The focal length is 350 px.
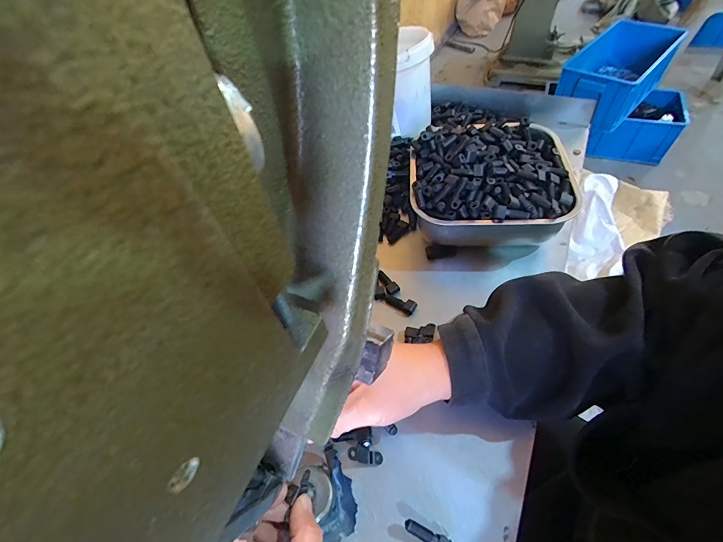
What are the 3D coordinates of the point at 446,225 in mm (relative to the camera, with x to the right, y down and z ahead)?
(89, -48, 365)

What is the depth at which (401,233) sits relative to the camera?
44.5cm

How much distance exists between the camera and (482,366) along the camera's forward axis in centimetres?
25.7

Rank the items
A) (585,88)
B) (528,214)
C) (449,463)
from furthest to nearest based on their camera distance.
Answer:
(585,88) > (528,214) > (449,463)

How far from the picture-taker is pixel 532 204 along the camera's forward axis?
13.83 inches

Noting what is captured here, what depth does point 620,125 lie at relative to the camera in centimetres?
158.0

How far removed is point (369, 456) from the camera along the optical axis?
292 millimetres

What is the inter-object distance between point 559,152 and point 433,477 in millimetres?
376

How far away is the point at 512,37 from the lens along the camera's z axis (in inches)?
83.28

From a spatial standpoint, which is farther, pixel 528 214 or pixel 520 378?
pixel 528 214

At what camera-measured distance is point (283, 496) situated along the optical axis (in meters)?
0.247

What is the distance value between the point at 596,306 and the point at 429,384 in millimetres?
151

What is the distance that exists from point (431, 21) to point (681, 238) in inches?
104.40

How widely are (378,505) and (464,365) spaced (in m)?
0.135

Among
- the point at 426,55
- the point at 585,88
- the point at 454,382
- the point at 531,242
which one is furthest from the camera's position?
the point at 585,88

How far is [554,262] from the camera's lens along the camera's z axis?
0.394 meters

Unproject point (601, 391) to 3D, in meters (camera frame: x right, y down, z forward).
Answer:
(0.189, 0.095, 0.272)

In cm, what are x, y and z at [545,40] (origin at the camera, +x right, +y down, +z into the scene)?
(109.0, -136.6, 204.6)

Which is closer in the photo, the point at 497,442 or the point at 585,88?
the point at 497,442

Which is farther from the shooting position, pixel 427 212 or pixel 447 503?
pixel 427 212

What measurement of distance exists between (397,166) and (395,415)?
0.354m

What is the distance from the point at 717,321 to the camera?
8.87 inches

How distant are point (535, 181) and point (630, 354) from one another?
201mm
